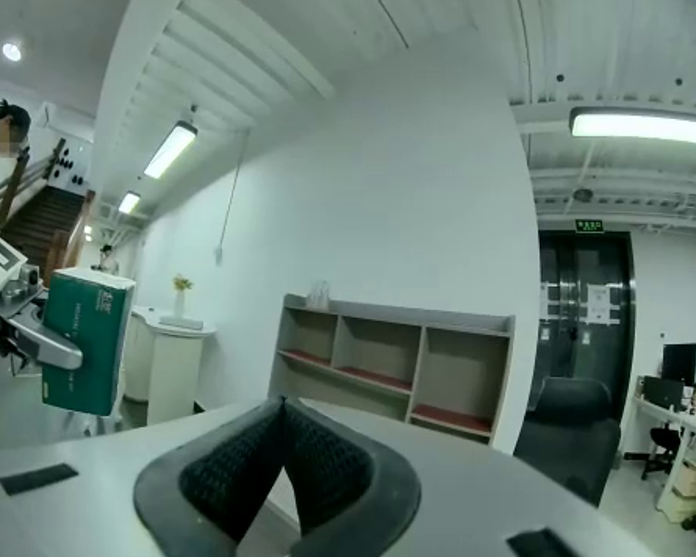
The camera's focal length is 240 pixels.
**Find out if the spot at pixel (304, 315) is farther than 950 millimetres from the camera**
yes

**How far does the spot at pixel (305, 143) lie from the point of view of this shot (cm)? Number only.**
149.9

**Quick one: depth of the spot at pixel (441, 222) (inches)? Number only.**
37.6

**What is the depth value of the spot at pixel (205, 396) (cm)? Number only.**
153.4

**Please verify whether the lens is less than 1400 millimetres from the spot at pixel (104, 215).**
no

